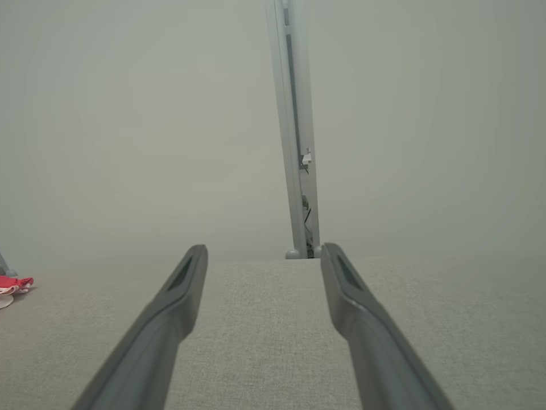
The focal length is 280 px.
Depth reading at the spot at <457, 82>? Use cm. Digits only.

59.3

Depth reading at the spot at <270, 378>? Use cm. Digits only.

23.2

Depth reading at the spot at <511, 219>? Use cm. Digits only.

66.1

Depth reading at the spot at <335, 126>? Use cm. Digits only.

64.9

